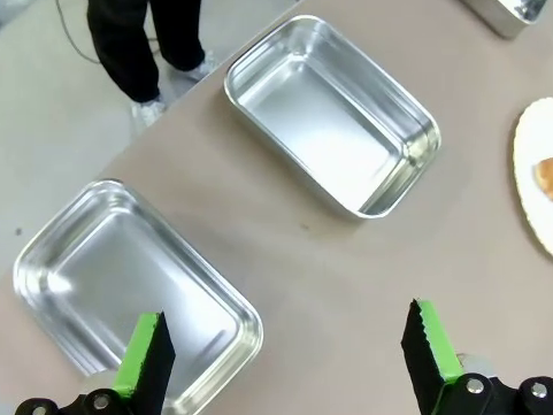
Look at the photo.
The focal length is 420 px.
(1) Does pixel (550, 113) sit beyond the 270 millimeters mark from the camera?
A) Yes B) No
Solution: A) Yes
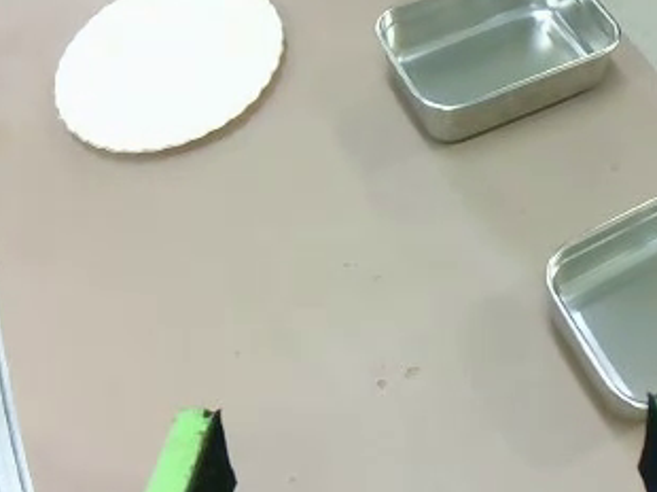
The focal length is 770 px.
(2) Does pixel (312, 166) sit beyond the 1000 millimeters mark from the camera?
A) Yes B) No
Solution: B) No
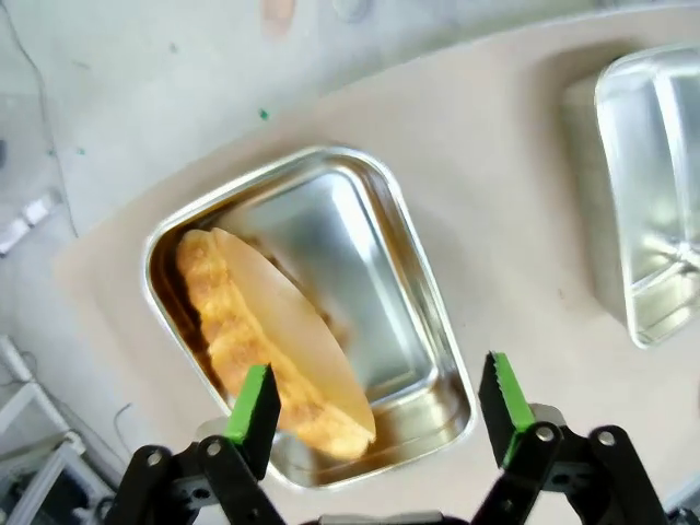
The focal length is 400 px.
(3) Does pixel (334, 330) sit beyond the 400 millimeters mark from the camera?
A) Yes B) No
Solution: B) No
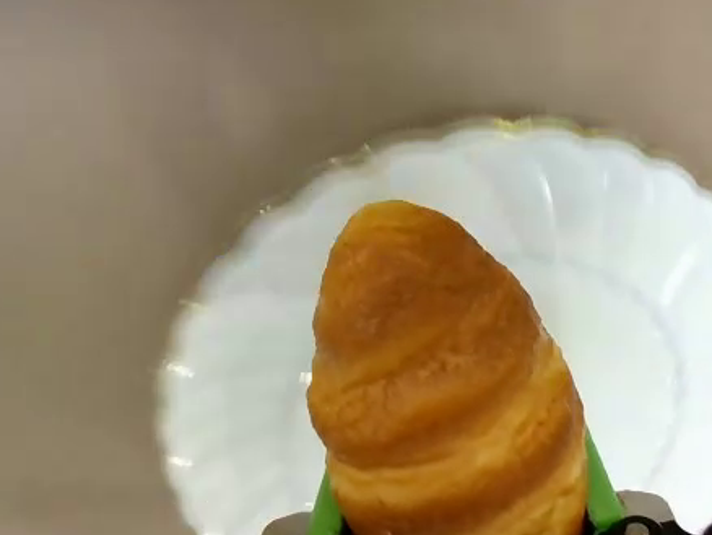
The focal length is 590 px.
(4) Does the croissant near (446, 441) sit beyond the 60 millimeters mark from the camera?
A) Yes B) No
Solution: A) Yes
